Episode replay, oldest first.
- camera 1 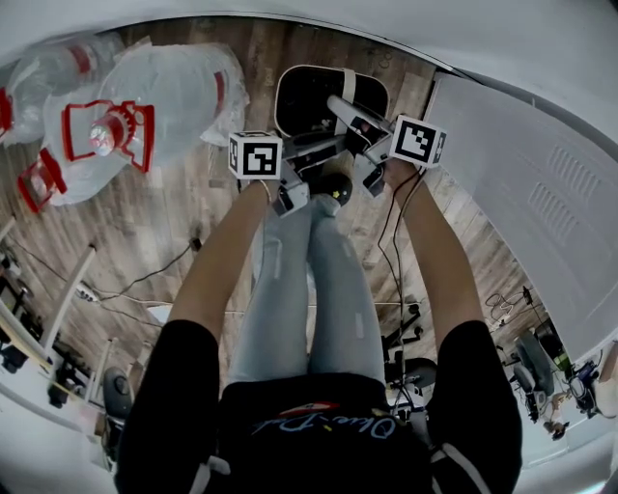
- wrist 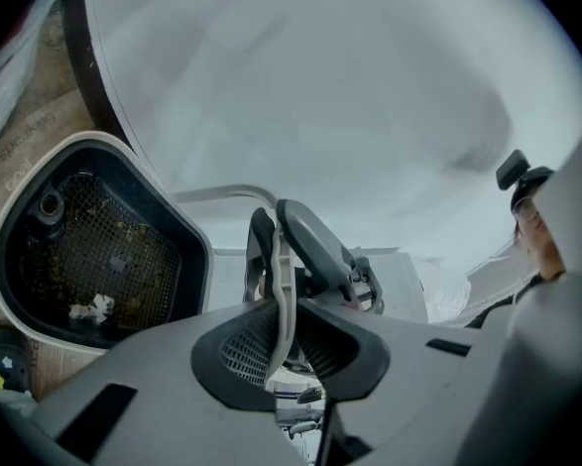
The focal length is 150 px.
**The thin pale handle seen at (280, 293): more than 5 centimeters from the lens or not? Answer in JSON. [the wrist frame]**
{"result": true}

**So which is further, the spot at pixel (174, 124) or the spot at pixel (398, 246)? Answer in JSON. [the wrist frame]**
{"result": "spot at pixel (398, 246)"}

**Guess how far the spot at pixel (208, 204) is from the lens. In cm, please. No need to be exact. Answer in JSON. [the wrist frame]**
{"result_cm": 33}

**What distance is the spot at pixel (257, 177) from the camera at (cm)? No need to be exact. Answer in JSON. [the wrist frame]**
{"result_cm": 28}

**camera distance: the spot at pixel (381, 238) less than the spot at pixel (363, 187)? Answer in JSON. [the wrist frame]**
{"result": false}

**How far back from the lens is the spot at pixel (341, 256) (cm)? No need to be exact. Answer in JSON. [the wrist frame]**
{"result_cm": 12}

